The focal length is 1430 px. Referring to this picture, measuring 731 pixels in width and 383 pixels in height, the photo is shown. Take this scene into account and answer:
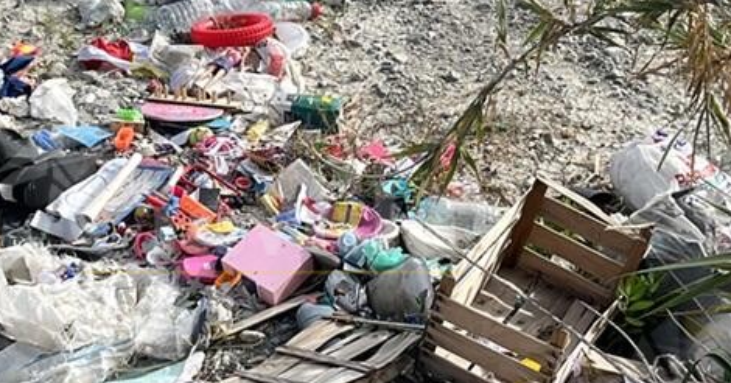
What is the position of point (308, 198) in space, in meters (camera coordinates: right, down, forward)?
(-0.19, 0.02, 4.69)

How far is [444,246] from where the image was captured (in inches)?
171

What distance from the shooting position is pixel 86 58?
5.65 metres

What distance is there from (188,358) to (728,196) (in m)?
1.79

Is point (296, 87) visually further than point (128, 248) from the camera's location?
Yes

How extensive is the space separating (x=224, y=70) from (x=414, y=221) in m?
1.39

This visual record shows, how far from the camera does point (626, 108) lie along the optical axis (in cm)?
567

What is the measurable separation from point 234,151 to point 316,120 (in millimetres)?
400

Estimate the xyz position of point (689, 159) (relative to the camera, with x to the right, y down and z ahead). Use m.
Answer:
(1.06, -0.11, 4.82)

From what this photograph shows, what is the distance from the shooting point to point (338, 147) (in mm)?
5075

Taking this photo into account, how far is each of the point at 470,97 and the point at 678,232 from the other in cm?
156

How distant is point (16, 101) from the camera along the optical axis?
5307 mm

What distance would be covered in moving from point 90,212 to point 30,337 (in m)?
0.73

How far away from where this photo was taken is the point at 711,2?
2.89 meters

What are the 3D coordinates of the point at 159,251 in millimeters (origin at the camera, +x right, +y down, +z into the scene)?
(-635, 185, 4380)

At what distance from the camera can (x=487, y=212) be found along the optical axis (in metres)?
4.66

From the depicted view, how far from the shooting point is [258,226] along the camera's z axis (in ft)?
14.6

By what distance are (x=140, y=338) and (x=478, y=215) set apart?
4.16 feet

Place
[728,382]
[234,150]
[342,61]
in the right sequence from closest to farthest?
[728,382]
[234,150]
[342,61]

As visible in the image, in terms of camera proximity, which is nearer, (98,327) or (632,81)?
(98,327)

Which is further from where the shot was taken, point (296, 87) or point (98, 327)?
point (296, 87)

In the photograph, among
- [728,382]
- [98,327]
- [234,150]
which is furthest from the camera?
[234,150]

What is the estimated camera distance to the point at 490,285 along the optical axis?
4277mm
